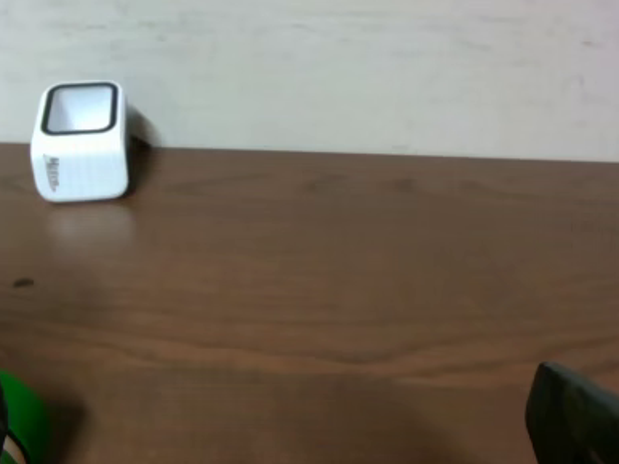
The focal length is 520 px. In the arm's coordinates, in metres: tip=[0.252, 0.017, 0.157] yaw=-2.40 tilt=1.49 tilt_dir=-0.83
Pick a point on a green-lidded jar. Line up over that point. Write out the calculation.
Green-lidded jar: pixel (24, 452)
Where the gripper would land: below the picture
Gap right in the picture ≈ -0.113 m
Gap up in the picture ≈ 0.091 m
Picture right, in the arm's axes = (cos(yaw), sin(yaw)) = (cos(-2.40), sin(-2.40)) = (-0.737, -0.675)
Picture up, in the arm's axes = (-sin(yaw), cos(yaw)) = (0.675, -0.737)
Move = gap right × picture right + gap up × picture up = -0.113 × (-0.737, -0.675) + 0.091 × (0.675, -0.737) = (0.145, 0.009) m
Goal = tip + move = (0.252, 0.017) + (0.145, 0.009) = (0.397, 0.026) m
Distance to move = √(0.145² + 0.009²) = 0.145 m
Lined up already (within 0.02 m)? 0.145 ≥ 0.02, so no
